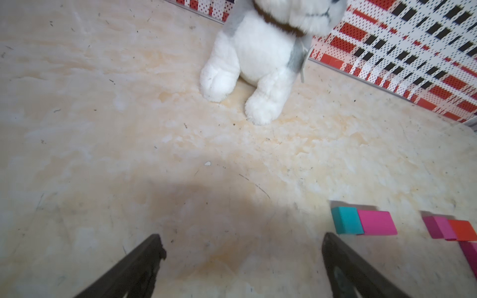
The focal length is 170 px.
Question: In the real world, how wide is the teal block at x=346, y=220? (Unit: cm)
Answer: Maybe 3.3 cm.

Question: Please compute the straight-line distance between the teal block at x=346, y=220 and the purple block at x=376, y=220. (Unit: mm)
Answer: I get 51 mm.

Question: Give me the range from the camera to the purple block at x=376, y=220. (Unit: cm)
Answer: It's 22.3 cm away.

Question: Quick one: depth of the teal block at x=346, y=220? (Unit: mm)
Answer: It's 210 mm away.

